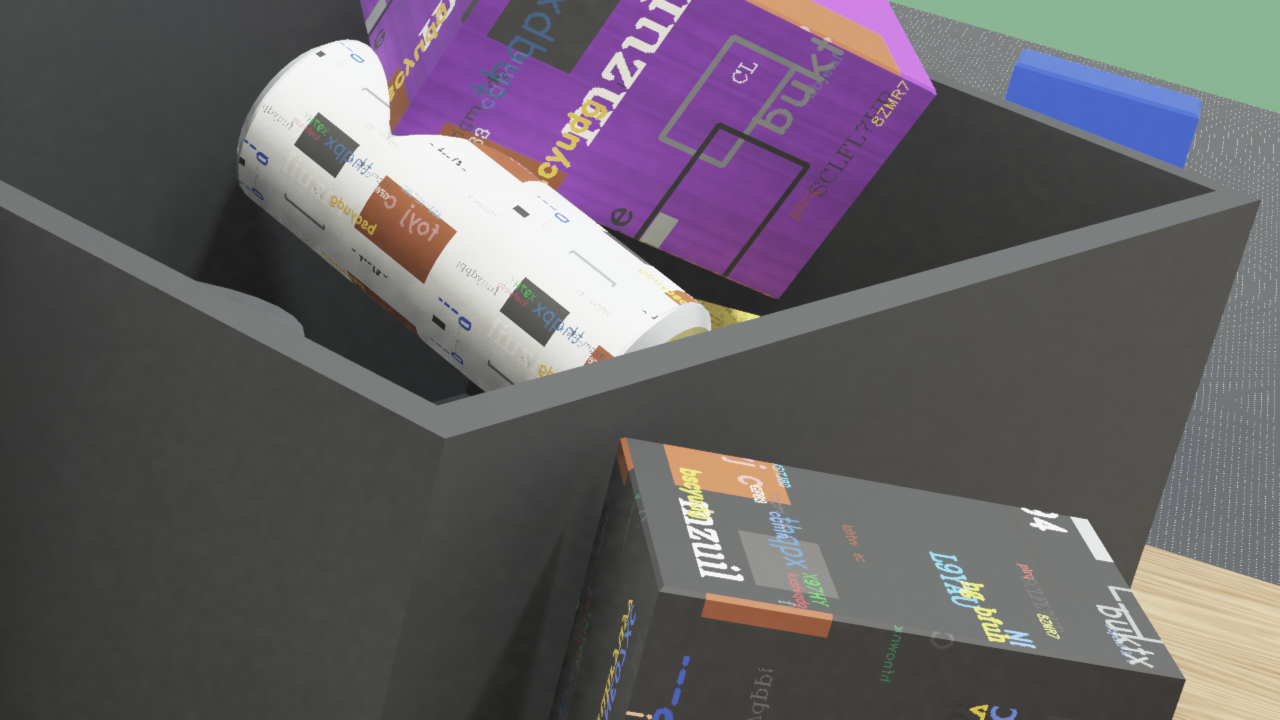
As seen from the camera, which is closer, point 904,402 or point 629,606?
point 629,606

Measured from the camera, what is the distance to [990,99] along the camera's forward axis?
2.631 feet

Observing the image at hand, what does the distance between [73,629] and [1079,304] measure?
28.4 cm

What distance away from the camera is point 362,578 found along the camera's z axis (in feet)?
1.554

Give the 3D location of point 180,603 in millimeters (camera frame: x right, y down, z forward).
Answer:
(-87, 46, 501)

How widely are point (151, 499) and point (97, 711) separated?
0.049 meters

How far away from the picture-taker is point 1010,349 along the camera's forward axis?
653 millimetres

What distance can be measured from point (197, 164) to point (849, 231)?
0.207 metres

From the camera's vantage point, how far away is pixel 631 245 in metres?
0.882

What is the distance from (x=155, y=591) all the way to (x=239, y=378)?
5.0 cm

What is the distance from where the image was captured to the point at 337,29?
79.5 centimetres

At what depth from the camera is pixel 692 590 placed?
0.441 meters

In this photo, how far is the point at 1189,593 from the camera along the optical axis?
928mm

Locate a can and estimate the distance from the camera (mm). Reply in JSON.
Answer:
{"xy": [448, 230], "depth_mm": 678}

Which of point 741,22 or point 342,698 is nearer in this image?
point 342,698

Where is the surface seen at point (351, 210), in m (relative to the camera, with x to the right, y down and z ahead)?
(-0.076, -0.039, 0.690)

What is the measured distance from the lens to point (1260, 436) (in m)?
3.216

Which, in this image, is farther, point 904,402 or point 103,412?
point 904,402
